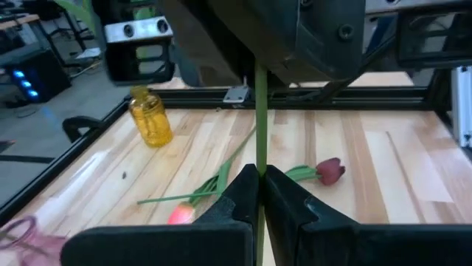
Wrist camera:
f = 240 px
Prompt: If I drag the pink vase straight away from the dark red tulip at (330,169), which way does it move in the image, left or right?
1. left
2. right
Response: 1

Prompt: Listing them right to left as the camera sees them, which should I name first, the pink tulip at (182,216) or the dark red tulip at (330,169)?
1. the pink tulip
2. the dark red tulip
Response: 2

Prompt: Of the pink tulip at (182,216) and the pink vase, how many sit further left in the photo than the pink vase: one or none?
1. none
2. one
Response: 1

